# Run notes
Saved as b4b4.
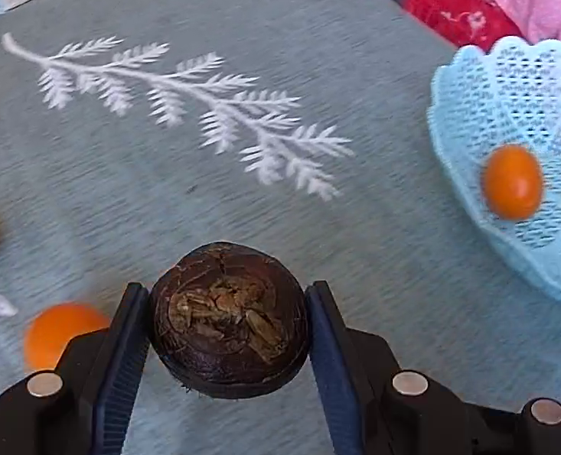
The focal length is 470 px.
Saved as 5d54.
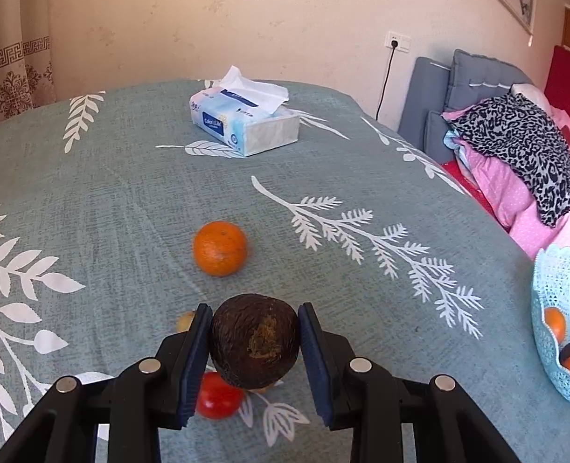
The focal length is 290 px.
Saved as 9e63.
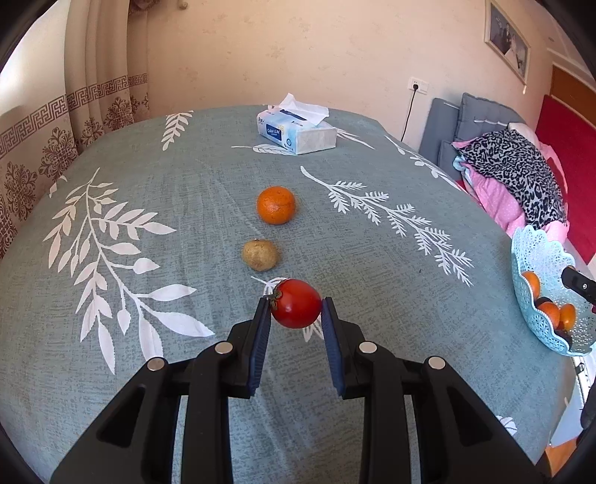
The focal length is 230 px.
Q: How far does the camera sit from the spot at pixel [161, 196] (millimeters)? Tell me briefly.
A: 248 mm or so.
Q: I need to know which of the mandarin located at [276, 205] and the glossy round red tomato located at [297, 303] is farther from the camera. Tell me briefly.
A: It would be the mandarin.
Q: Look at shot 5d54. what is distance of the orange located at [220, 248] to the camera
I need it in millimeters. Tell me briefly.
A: Estimated at 189 mm.
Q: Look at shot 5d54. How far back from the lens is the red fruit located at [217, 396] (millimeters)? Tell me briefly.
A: 126 mm.
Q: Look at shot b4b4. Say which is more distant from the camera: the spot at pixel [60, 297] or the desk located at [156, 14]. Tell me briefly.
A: the desk located at [156, 14]
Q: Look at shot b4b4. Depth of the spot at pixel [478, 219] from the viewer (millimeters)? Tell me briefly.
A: It's roughly 199 mm from the lens.
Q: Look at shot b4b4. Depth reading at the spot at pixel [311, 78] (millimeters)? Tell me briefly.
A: 310 mm from the camera.
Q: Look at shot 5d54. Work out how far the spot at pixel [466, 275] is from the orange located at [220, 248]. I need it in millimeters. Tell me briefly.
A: Just about 243 mm.
